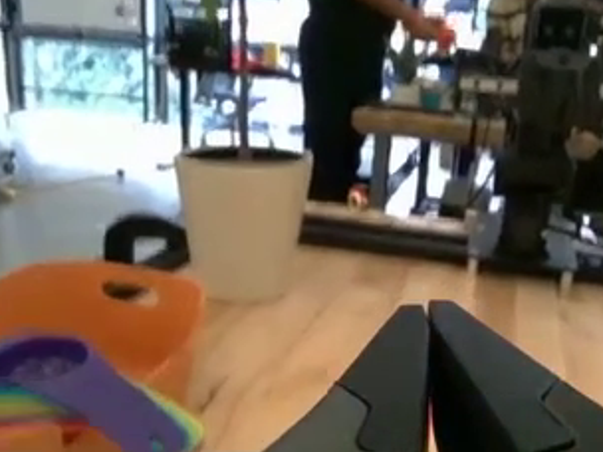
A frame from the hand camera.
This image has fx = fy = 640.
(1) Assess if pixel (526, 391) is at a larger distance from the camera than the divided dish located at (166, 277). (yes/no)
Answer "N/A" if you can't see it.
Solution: N/A
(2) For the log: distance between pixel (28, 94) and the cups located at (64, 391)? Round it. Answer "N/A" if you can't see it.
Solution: Roughly 537 cm
